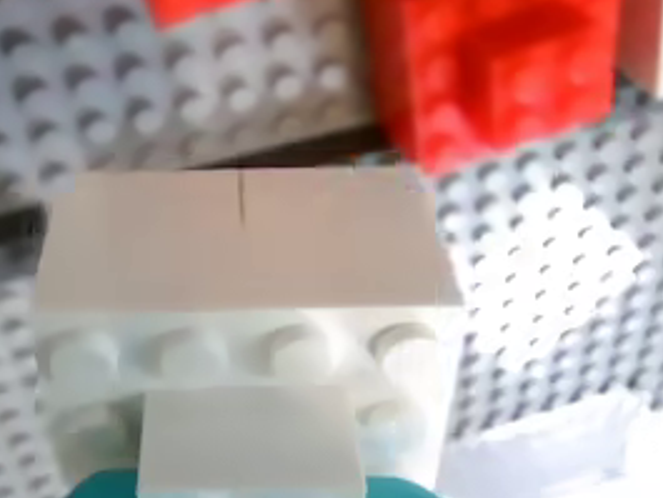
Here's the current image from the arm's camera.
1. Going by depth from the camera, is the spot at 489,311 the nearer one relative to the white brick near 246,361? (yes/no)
no
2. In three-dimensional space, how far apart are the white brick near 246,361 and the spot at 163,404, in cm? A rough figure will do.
1 cm
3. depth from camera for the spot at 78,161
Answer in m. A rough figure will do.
0.14 m
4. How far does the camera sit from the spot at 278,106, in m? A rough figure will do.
0.15 m
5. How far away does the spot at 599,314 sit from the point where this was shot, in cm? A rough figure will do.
21 cm
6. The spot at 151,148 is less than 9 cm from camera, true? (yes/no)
no
